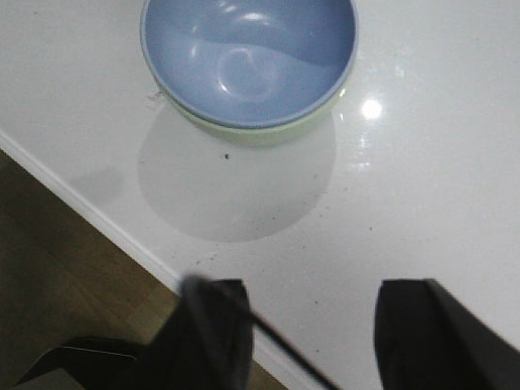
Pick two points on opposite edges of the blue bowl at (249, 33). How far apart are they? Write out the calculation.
True size ≈ 13.2 cm
Edges: (141, 41), (356, 41)
Size in pixels = 356 - 141 = 215 px
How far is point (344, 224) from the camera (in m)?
0.335
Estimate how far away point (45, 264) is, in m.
1.078
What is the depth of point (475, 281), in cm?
32.0
